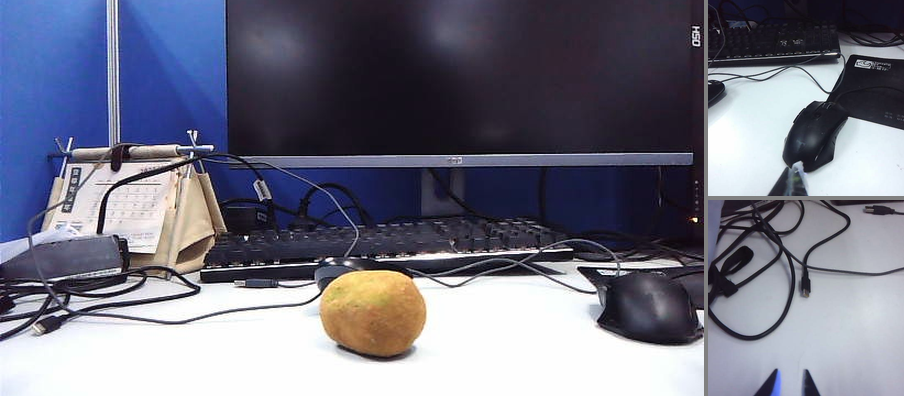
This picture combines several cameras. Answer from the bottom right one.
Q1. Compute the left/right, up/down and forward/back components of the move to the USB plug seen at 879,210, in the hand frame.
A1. 11.3 centimetres right, 5.4 centimetres up and 25.3 centimetres forward.

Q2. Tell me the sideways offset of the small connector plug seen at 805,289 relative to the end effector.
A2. 0.4 centimetres right.

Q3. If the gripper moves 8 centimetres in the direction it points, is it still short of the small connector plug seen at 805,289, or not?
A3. Yes.

